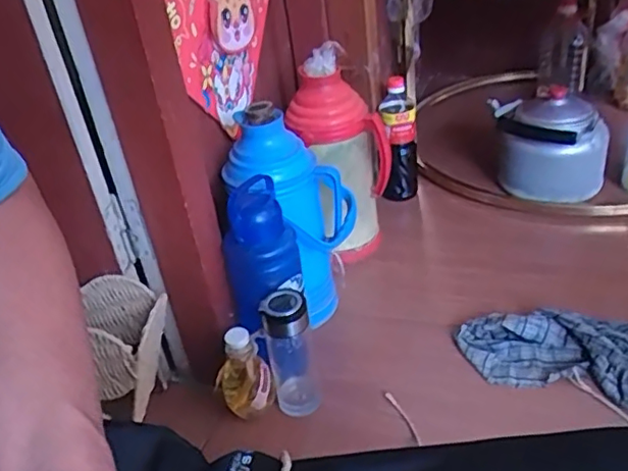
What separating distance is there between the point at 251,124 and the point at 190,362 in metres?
0.385

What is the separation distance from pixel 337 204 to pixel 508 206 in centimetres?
46.1

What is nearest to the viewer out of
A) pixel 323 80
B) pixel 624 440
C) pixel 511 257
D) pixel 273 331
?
pixel 624 440

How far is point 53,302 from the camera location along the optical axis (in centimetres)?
33.2

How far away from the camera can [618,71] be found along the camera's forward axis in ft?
5.336

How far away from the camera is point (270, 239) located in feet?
2.754

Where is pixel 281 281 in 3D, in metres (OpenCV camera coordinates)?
(-0.045, 0.065, 0.864)

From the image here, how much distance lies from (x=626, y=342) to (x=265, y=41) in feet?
2.558

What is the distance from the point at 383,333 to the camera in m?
1.078

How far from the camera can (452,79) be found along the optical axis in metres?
1.915

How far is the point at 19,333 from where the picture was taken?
31.3 cm

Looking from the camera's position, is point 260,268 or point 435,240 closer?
point 260,268

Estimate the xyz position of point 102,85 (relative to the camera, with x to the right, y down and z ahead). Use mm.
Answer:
(-246, -175, 712)

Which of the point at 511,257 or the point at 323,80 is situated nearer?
the point at 323,80

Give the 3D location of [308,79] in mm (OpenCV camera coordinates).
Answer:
(-10, -269, 1054)

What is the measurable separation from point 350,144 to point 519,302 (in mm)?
414

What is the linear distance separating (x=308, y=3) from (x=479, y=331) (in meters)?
0.653

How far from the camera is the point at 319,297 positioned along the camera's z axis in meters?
1.025

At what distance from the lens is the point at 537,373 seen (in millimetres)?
932

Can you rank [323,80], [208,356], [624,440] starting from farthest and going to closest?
[323,80]
[208,356]
[624,440]

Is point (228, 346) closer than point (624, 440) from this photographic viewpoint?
No

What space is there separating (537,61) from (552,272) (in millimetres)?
847

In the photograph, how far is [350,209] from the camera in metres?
1.022
